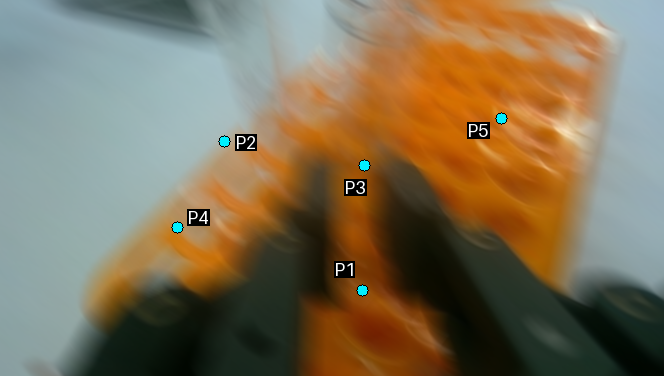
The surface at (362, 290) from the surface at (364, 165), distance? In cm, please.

3.3 centimetres

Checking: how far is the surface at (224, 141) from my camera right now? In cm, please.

21.8 centimetres

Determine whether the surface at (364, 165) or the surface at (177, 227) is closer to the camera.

the surface at (364, 165)

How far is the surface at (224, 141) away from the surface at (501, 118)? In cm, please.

15.9 centimetres

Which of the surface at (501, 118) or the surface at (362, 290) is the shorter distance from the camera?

the surface at (362, 290)

